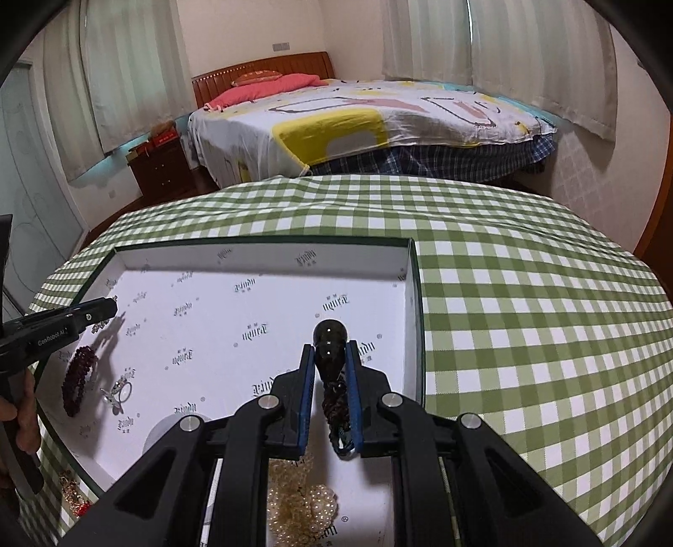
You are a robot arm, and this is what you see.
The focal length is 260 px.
- How far back from the lens is the spot at (315, 446), in centimetres? Digits only.
= 11.6
- How far back from the lens is the shallow white-lined box @ (414, 295), in centimetres? Digits only.
= 14.1
- How far back from the lens is the cloth @ (526, 337), in centimetres? Digits only.
= 13.9
- How far back from the lens is the dark bead pendant @ (329, 337), in centimetres? Digits only.
= 12.1
- How far back from the lens is the spot at (366, 317), in centimetres? Digits only.
= 16.8
- How far back from the lens is the spot at (326, 85), in centimetres? Digits only.
= 161.2
